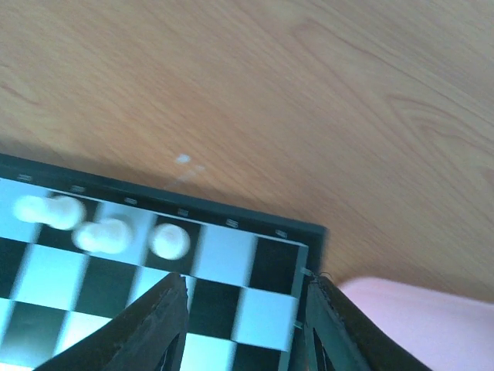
Q: The pink tray — depth? I need it in centimetres. Roughly is fine. Don't use digits.
A: Twenty-one centimetres.
Q: How wide is the white pawn at (170, 239) from the gripper's point of view? I need it in centimetres. Roughly is fine. Don't use digits.
A: Two centimetres.
Q: I'd like the distance from the camera to the white pawn at (170, 239). I need it in centimetres. Roughly is fine. Don't use digits.
A: Seventeen centimetres.
Q: Estimate the distance that separates the white pawn at (170, 239) and the pink tray at (444, 328). I need it in centimetres. Roughly is fine. Don't use digits.
A: Twenty centimetres.
